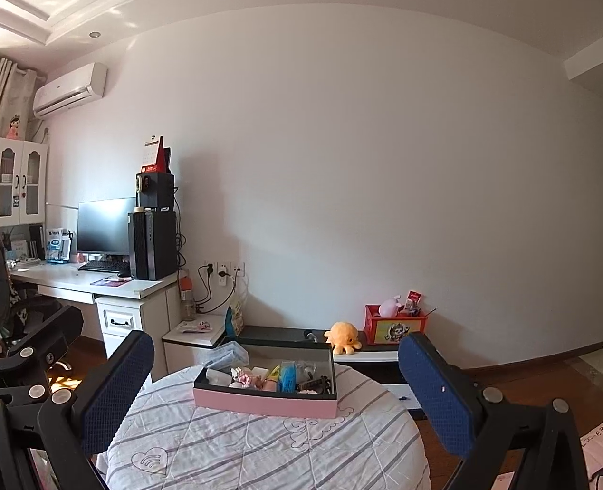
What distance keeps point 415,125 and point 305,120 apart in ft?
2.235

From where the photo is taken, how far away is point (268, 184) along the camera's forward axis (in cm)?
167.0

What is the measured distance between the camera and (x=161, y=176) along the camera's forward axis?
4.752 ft

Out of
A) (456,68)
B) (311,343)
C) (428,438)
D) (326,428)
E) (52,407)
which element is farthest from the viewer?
(456,68)

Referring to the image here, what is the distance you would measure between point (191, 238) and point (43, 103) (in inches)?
74.30

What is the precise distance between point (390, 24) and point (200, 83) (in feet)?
4.510

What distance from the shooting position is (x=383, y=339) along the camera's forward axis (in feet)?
4.884

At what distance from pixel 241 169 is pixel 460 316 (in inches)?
65.36

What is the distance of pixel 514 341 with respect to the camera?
5.448 ft

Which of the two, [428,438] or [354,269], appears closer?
[428,438]

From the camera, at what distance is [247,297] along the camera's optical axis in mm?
1724

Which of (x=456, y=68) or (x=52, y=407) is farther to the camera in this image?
(x=456, y=68)

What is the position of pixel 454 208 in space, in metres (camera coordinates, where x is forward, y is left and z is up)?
(1.628, -0.950, 0.224)

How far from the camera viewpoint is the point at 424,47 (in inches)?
60.82

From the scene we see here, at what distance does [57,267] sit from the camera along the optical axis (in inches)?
62.17

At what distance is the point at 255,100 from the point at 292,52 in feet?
1.387

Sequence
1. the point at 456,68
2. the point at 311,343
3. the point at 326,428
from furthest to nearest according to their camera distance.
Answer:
the point at 456,68 → the point at 311,343 → the point at 326,428

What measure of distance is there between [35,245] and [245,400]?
2.517m

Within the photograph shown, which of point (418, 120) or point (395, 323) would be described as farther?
point (418, 120)

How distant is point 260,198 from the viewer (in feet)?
5.507

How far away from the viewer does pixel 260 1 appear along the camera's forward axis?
1497mm

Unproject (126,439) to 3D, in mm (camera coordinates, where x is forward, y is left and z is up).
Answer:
(352, 292, -336)

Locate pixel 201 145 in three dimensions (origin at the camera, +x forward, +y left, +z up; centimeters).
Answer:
(167.1, 60.9, 62.5)
